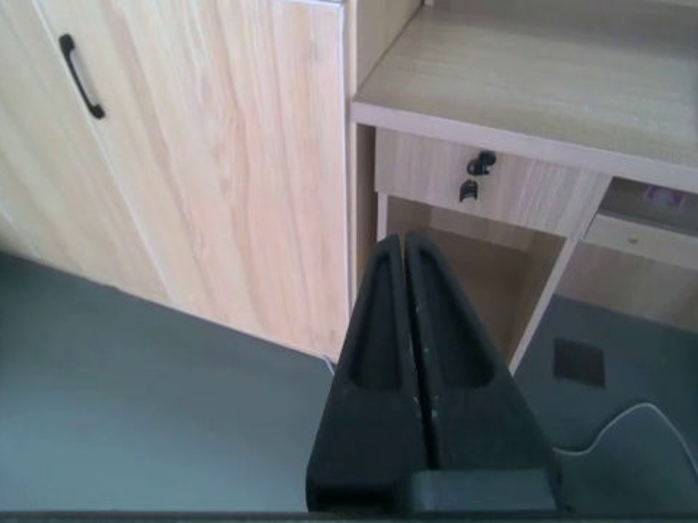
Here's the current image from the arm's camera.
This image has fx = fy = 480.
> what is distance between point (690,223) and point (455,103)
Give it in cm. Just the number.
31.2
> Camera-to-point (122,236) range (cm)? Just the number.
91.6
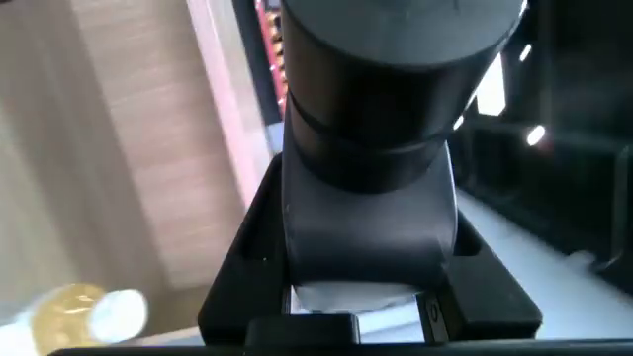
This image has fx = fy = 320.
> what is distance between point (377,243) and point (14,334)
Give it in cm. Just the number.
32.3
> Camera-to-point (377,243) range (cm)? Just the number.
7.2
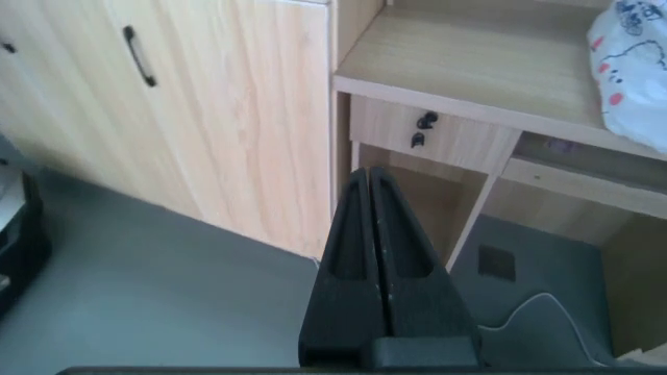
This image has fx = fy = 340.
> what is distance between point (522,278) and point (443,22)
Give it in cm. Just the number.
79.2
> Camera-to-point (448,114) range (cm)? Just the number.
52.6
